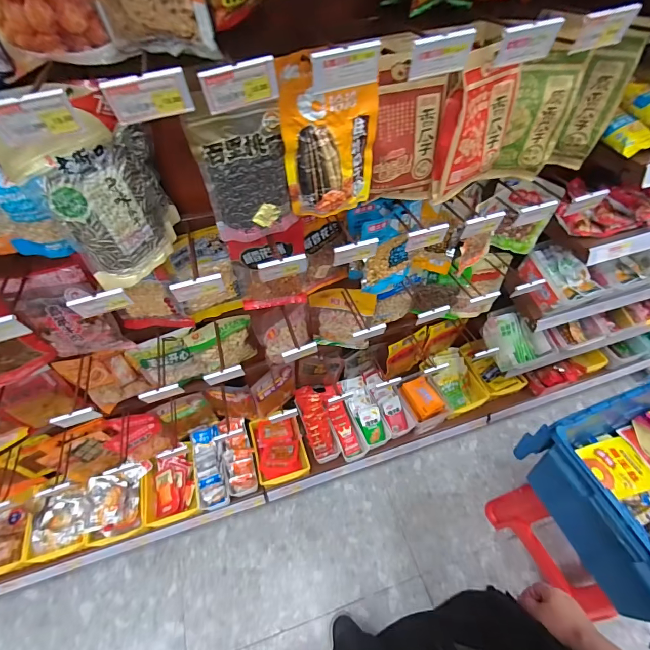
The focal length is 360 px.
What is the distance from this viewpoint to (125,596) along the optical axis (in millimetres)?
1273

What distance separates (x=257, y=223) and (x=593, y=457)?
961 millimetres

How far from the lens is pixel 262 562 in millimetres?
1305

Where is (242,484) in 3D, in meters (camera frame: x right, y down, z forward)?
(-0.274, 0.530, 1.205)

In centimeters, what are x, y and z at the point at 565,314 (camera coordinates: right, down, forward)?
(65.1, -2.8, 98.0)

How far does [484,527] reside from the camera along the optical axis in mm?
1369

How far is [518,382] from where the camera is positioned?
1449 mm

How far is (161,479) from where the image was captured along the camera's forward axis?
127.9 centimetres

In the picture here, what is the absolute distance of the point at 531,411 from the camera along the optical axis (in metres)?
1.607

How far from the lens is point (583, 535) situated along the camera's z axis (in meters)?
0.817

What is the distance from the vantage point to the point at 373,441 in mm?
1320

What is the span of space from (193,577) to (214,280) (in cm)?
123.6

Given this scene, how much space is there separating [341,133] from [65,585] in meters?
1.738

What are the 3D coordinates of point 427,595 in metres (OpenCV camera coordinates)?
(0.346, 0.919, 1.230)

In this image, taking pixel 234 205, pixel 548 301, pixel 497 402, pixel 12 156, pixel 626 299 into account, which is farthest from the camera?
pixel 497 402

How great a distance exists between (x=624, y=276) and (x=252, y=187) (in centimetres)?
101.1

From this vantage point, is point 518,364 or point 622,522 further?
point 518,364

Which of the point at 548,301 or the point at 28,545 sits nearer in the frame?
the point at 548,301

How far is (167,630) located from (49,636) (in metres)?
0.411

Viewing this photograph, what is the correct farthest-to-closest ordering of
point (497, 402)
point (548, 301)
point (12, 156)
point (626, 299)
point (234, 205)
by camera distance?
point (497, 402) > point (626, 299) > point (548, 301) > point (234, 205) > point (12, 156)

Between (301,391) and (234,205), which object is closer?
(234,205)

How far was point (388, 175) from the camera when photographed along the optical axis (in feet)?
2.039

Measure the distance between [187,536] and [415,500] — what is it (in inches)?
34.26
